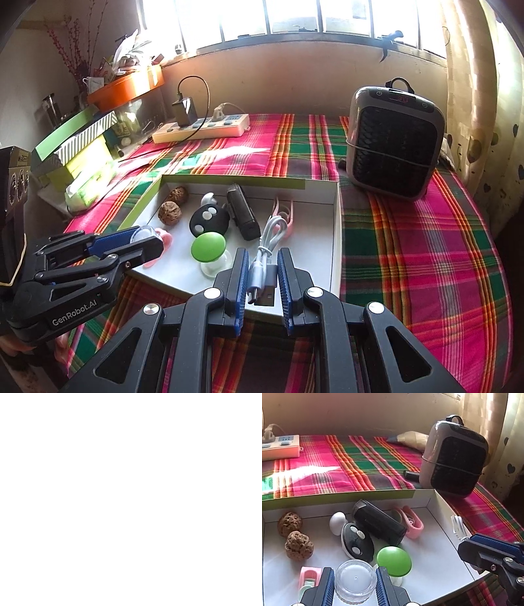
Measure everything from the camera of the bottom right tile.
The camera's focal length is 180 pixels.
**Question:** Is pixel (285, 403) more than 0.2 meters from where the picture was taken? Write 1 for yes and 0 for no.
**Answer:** 1

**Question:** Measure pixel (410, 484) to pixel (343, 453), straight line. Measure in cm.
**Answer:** ~16.1 centimeters

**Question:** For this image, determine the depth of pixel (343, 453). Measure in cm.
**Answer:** ~38.4 centimeters

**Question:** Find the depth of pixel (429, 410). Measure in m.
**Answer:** ~0.606 meters

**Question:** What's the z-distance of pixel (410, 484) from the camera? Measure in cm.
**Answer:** ~33.6 centimeters

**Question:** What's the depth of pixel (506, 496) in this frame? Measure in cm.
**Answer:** ~85.7 centimeters

